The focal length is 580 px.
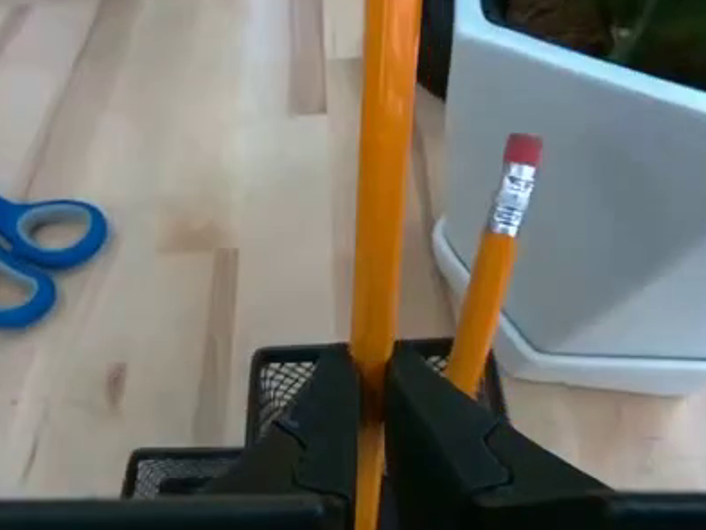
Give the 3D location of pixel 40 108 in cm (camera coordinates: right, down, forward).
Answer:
(-19.3, -9.6, 35.2)

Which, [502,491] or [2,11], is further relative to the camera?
[2,11]

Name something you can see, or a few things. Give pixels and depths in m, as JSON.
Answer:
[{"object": "orange pencil", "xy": [379, 175], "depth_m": 0.086}]

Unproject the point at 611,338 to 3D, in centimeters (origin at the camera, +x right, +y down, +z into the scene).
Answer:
(8.4, 2.4, 19.4)

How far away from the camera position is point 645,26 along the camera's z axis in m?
0.15

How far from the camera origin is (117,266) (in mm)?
275

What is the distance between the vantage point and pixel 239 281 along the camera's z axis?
0.27 metres

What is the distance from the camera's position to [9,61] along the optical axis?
1.263ft

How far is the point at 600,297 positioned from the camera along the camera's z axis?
0.572 feet

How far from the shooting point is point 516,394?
23.0 cm

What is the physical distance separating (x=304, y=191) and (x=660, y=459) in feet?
0.64

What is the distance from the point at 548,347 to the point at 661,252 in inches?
2.72

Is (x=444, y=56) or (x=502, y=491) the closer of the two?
(x=502, y=491)

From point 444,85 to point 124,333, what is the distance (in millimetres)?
217

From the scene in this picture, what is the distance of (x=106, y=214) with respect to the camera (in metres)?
0.30

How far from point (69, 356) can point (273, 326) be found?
0.293ft

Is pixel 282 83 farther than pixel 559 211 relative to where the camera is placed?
Yes

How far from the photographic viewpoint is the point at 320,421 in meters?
0.07
